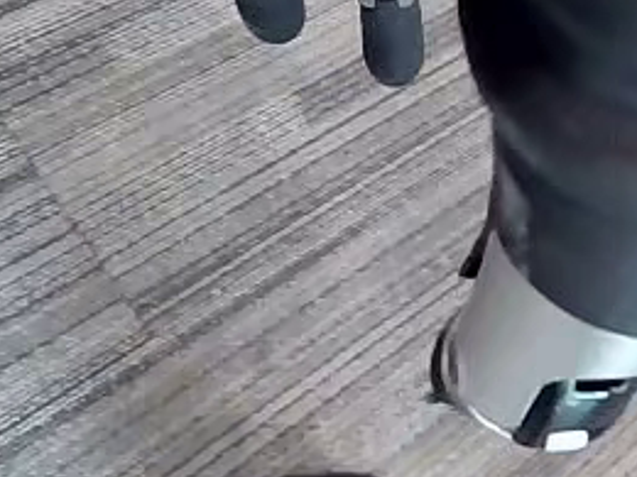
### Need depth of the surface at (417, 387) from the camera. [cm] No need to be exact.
It's 60 centimetres away.

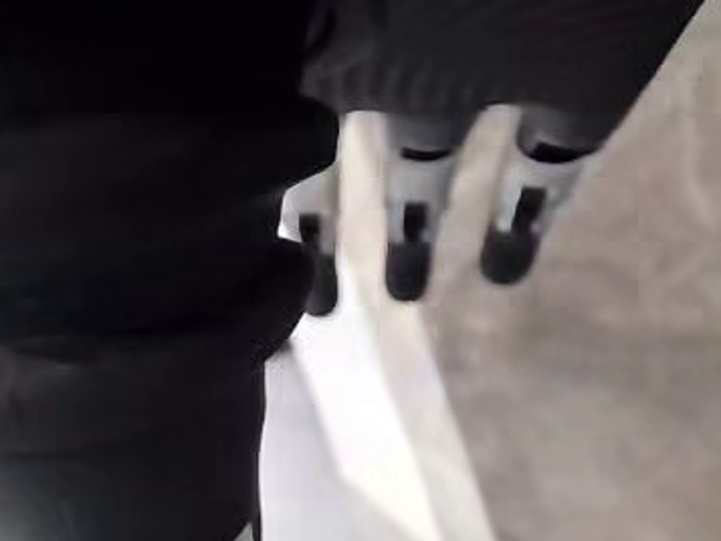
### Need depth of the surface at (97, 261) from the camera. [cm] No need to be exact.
It's 5 centimetres away.

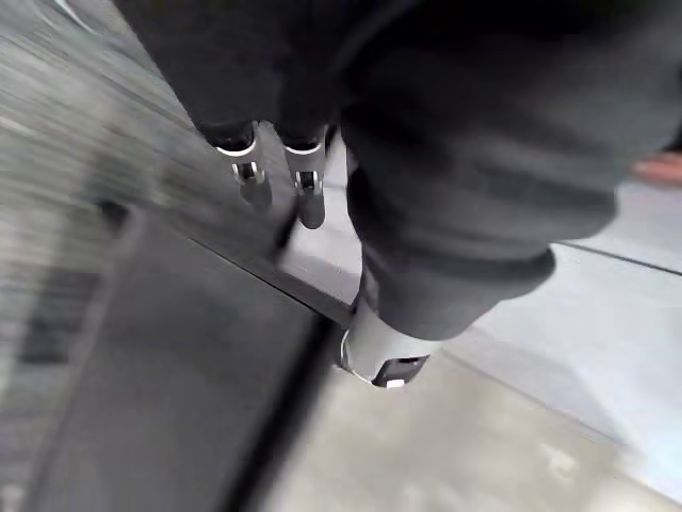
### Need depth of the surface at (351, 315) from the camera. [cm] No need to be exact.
It's 20 centimetres away.

